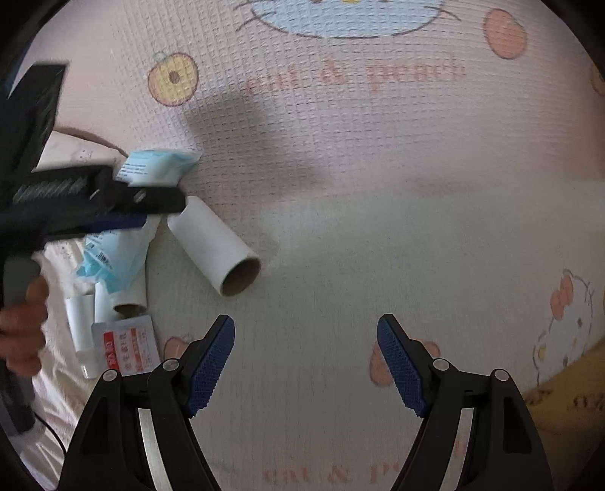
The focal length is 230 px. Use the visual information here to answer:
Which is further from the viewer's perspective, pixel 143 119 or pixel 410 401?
pixel 143 119

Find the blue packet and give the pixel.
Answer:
(158, 165)

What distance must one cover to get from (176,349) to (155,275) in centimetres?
8.8

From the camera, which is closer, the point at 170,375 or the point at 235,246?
the point at 170,375

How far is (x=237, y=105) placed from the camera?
20.1 centimetres

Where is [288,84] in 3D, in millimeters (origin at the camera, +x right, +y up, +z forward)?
(-13, 164, 183)

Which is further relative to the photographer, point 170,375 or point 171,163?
point 171,163

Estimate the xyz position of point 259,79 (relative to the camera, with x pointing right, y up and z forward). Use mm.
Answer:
(-42, 171, 180)

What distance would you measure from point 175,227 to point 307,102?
0.583 feet

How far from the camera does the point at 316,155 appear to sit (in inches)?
9.00

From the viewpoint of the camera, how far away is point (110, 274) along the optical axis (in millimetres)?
176

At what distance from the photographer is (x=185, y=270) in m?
0.218

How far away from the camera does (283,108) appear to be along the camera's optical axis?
0.203 m

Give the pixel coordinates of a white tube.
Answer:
[81,328]

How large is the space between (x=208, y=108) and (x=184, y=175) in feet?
0.289

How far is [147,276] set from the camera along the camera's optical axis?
0.225m

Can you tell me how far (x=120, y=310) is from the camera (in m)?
0.188

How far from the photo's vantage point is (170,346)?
0.622ft

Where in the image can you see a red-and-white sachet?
[127, 345]

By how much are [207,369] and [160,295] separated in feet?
0.591
